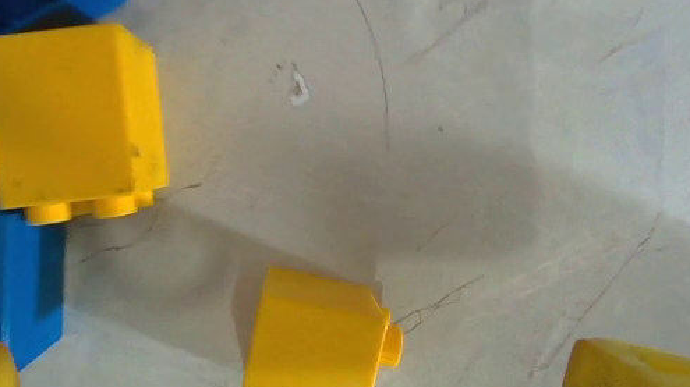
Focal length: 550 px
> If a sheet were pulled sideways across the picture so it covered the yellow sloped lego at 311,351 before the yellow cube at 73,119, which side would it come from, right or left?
right
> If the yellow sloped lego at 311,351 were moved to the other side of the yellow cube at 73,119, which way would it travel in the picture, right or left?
left
